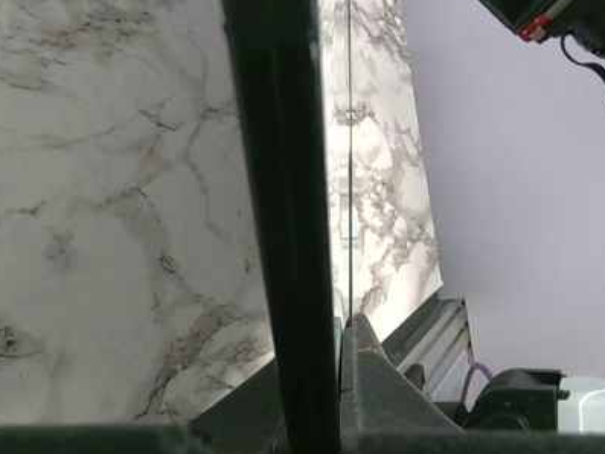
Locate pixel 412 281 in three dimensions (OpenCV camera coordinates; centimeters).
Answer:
(11.8, 5.8, 62.8)

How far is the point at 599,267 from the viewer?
0.693 m

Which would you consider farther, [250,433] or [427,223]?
[427,223]

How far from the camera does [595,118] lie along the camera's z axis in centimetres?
67.0

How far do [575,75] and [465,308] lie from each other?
0.320m

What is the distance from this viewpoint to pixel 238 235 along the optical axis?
0.351 meters

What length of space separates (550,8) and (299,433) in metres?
0.374

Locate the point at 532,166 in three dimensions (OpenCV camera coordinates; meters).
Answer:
(0.281, -0.074, 0.708)

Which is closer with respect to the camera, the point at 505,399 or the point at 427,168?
the point at 505,399

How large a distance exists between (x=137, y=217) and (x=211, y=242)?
2.11 inches

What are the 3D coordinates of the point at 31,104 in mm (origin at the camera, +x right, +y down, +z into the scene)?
(-102, -46, 238)

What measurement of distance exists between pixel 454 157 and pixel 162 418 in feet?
1.845

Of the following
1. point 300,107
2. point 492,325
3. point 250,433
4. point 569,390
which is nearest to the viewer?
point 300,107

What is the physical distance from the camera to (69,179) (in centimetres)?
24.9

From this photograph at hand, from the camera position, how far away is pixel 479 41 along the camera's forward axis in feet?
2.338

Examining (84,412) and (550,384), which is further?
(550,384)

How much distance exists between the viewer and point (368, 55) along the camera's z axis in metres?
0.583

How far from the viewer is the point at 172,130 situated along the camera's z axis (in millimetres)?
311

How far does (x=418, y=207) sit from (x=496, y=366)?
260 mm

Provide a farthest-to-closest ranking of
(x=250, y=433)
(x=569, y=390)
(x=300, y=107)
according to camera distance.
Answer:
(x=569, y=390) > (x=250, y=433) > (x=300, y=107)

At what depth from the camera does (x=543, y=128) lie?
69.6 cm

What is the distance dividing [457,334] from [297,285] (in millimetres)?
724

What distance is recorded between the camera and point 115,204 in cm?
27.0
